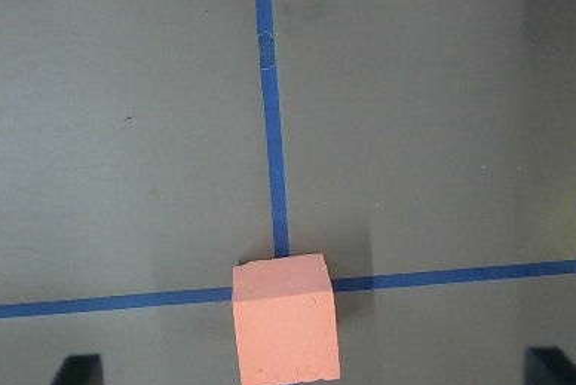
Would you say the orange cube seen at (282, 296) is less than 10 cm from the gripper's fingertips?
No.
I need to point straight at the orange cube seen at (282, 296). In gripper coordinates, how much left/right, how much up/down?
0.2 cm right; 7.7 cm down.
